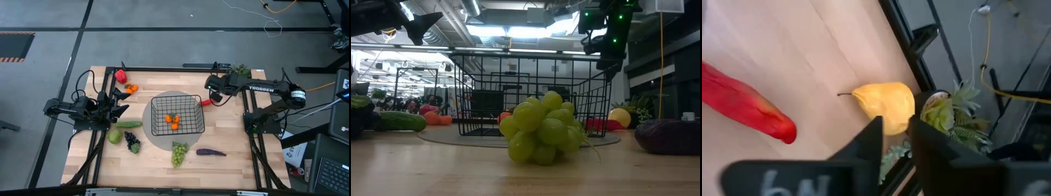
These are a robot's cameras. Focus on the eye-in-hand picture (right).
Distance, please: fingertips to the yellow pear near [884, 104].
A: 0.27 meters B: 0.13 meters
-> B: 0.13 meters
